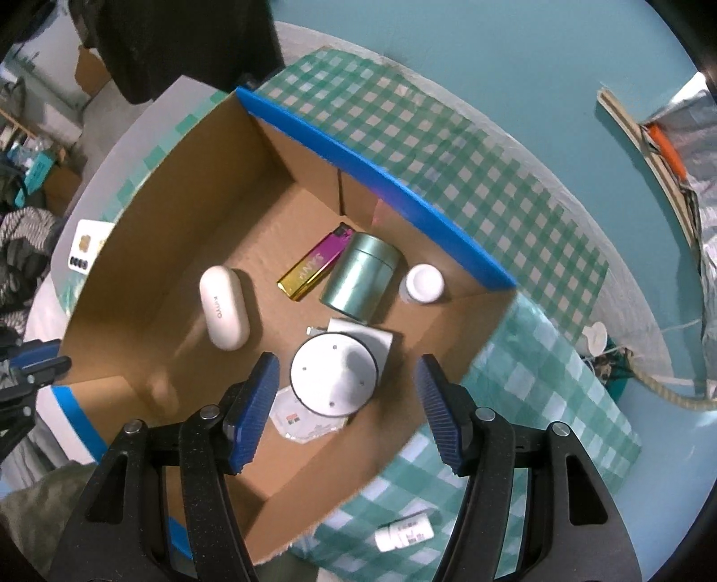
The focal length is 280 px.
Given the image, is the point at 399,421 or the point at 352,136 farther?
the point at 352,136

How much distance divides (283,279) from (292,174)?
0.100 metres

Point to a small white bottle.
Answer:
[405, 532]

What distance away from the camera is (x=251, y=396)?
0.084 metres

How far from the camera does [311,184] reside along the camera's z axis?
227mm

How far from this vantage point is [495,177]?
588 mm

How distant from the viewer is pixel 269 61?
2.609 ft

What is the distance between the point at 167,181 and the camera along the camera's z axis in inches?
6.19

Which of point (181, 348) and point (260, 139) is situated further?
point (181, 348)

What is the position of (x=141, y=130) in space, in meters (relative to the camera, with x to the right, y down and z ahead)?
(-0.299, -0.232, 0.268)

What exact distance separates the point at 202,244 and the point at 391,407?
225 millimetres

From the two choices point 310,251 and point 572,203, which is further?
point 572,203

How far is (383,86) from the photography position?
2.064 ft

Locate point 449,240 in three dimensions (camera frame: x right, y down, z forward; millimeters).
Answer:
(55, -26, 141)

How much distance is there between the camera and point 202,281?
0.217 metres

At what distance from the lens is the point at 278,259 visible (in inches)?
9.59

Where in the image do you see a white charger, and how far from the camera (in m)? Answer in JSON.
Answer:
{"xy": [381, 340], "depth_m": 0.207}

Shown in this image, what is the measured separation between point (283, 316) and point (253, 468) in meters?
0.159

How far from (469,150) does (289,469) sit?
0.739m

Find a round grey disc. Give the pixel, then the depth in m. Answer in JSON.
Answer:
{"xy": [334, 374], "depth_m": 0.177}
